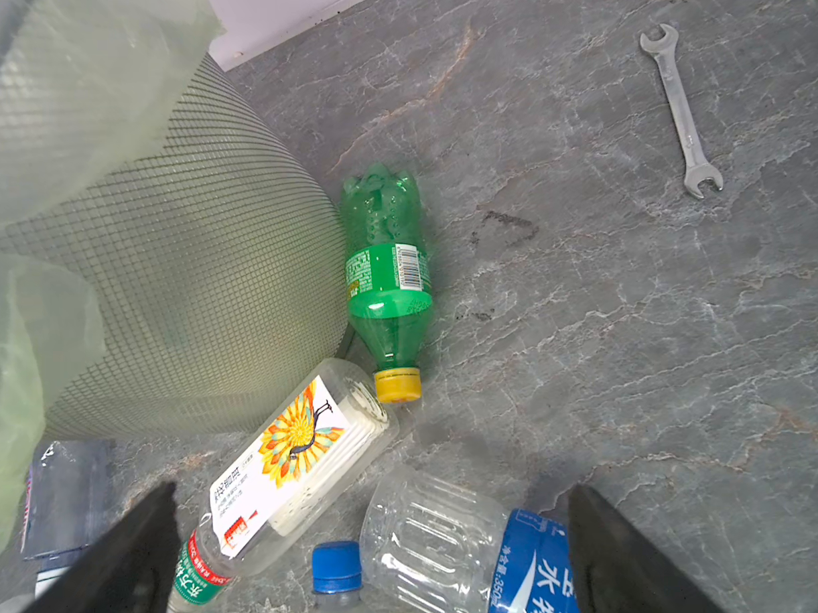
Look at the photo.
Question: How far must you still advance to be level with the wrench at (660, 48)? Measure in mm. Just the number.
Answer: 303

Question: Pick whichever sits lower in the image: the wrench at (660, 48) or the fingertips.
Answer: the fingertips

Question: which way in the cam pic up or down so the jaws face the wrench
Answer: up

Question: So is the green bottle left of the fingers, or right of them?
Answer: right

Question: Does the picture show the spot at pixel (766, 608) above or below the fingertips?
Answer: below

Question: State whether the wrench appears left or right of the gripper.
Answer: right

